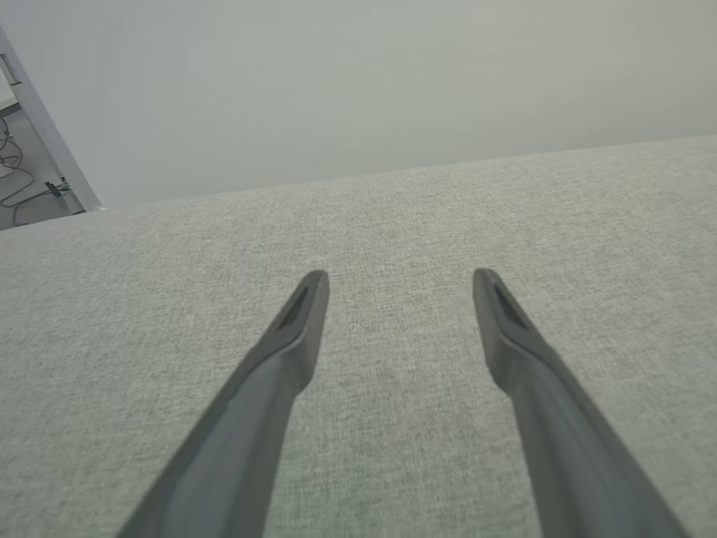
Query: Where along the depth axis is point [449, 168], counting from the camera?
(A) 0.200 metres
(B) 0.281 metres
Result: B
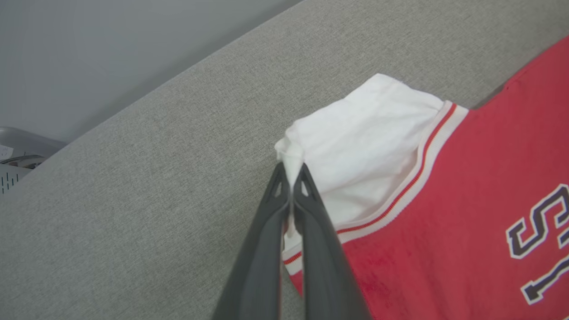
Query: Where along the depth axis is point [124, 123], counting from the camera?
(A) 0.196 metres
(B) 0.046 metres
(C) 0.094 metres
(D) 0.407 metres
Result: A
